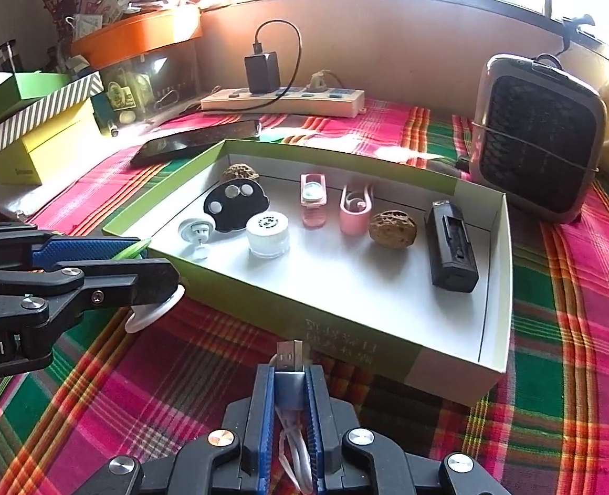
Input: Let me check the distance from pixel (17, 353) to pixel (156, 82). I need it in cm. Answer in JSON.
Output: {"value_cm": 62.9}
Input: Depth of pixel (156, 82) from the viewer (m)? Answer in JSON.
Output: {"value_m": 0.528}
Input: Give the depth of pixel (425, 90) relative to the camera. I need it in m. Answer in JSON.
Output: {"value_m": 0.477}
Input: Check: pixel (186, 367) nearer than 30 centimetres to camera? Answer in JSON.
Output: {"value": true}
